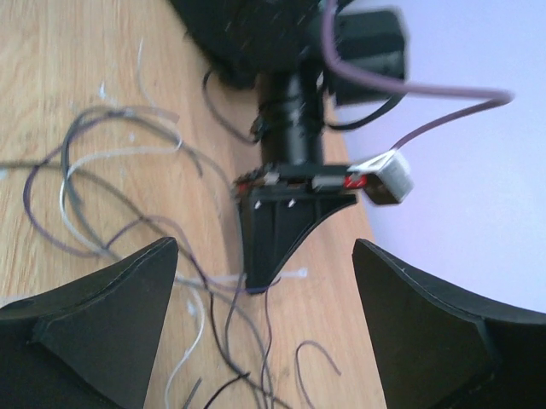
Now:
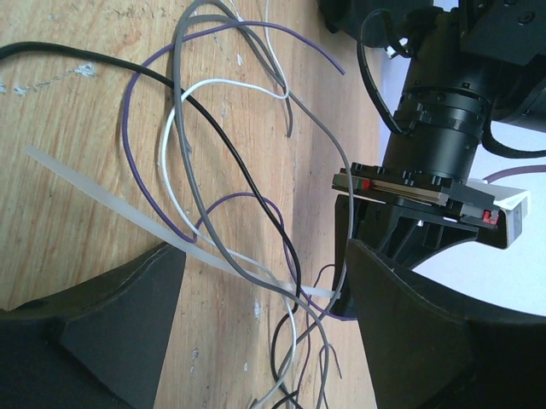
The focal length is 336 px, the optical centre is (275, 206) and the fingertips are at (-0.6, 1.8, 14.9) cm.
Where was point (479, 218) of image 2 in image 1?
[340, 185]
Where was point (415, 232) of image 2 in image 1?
[288, 212]
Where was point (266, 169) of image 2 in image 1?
[179, 204]
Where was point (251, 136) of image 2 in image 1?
[155, 184]
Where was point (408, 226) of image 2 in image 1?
[273, 209]
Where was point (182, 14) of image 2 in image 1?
[71, 125]
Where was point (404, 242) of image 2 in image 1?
[278, 222]
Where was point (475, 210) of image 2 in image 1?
[332, 180]
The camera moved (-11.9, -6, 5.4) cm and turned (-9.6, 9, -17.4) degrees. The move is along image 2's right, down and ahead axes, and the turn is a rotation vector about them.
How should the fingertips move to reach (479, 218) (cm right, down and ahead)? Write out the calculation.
Match in image 1: (340, 185)
Lens distortion: small
Without the rotation = (340, 185) rotated by (9.6, -9, 17.4) degrees = (300, 142)
Parallax in x = 300 - 479 = -179 px
Pixels from centre = 300 - 275 = 25 px
Depth = (focal length * move right - pixels from centre * move ahead) / parallax = (336 * (-11.9) - 25 * 5.4) / (-179) = (-3998.4 - 135) / (-179) = -4133.4 / (-179) = 23.1 cm
Right of the camera ~ 14.2 cm
Down from the camera ~ 0.8 cm
From the fingertips = (right, down, depth) - fingertips = (14.2, 0.8, 23.1) - (-0.6, 1.8, 14.9) = (14.8, -1.0, 8.2) cm
Between the fingers? no
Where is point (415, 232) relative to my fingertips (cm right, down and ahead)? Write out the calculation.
Match in image 1: (288, 212)
Lens distortion: small
Without the rotation = (288, 212) rotated by (9.6, -9, 17.4) degrees = (242, 152)
Parallax in x = 242 - 415 = -173 px
Pixels from centre = 242 - 275 = -33 px
Depth = (focal length * move right - pixels from centre * move ahead) / parallax = (336 * (-11.9) - (-33) * 5.4) / (-173) = (-3998.4 - (-178.2)) / (-173) = -3820.2 / (-173) = 22.1 cm
Right of the camera = (x - centre x) * depth / focal length = (415 - 275) * 22.1 / 336 = 9.2 cm
Down from the camera = (y - centre y) * depth / focal length = (232 - 206) * 22.1 / 336 = 1.7 cm
From the fingertips = (right, down, depth) - fingertips = (9.2, 1.7, 22.1) - (-0.6, 1.8, 14.9) = (9.8, -0.1, 7.2) cm
Between the fingers? no
